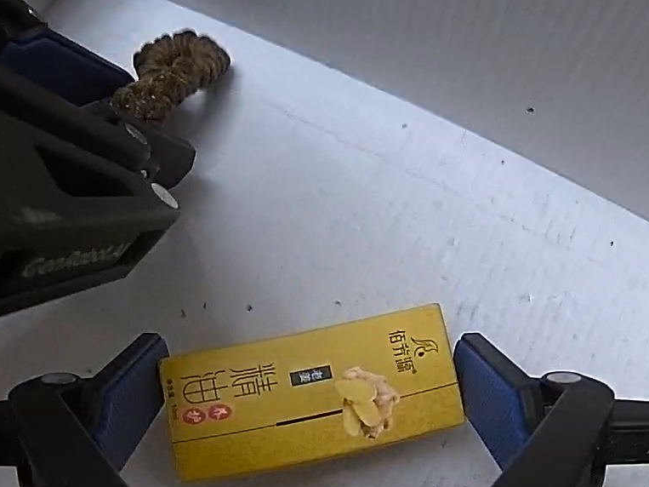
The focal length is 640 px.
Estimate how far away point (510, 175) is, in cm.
20.4
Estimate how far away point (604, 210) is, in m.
0.200
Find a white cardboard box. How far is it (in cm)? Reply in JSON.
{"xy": [503, 95], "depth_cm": 18.6}
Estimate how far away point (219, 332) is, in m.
0.185
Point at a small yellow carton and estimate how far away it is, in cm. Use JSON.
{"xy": [352, 388], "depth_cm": 13.0}
